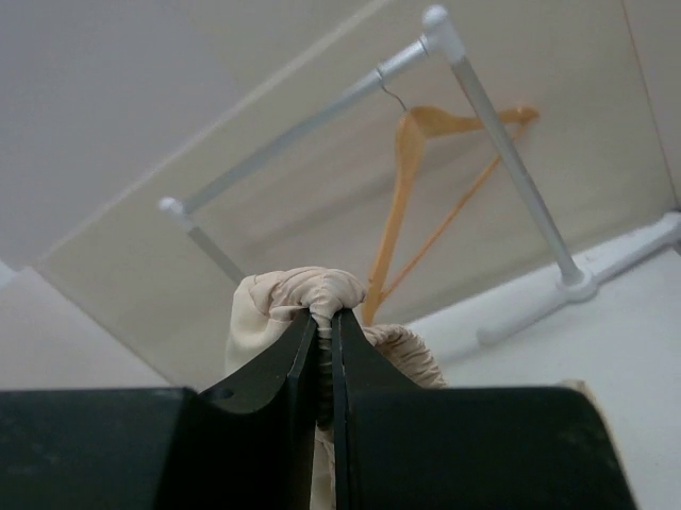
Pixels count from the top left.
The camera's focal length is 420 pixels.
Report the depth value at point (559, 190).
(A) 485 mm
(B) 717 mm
(B)
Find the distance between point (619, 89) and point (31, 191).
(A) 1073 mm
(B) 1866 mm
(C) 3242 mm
(A)
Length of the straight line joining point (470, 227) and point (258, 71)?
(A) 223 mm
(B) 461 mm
(B)
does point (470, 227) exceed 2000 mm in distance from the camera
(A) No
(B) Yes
(A)
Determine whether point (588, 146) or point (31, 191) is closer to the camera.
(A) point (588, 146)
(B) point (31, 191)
(A)
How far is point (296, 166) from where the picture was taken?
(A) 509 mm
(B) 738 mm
(B)
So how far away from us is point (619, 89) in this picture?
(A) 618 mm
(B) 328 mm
(A)
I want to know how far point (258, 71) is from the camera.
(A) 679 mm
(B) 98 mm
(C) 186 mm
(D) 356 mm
(A)
